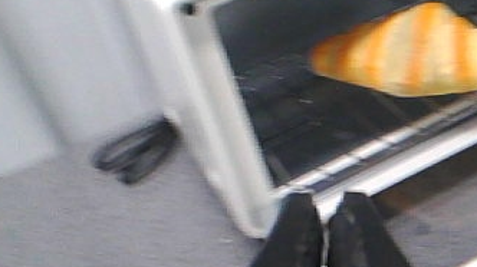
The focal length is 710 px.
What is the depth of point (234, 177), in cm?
44.9
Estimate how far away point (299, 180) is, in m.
0.486
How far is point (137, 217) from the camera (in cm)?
57.0
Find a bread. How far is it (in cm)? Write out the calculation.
Location: (421, 49)
Opposite edges: (414, 6), (423, 96)
Apparent size = sqrt((423 - 414)^2 + (96 - 6)^2) = 90 px
Physical size: about 6.5 cm
Distance = focal length * physical size / apparent size = 710 * 6.5 / 90 = 51.3 cm
